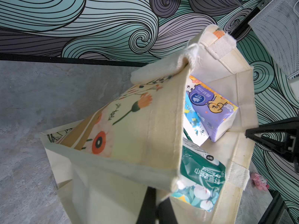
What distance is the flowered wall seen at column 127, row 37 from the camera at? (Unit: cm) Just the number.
48.1
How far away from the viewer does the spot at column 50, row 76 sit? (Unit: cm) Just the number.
38.2
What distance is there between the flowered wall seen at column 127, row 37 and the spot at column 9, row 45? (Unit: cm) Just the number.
33.7
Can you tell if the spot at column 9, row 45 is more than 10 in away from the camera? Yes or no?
yes
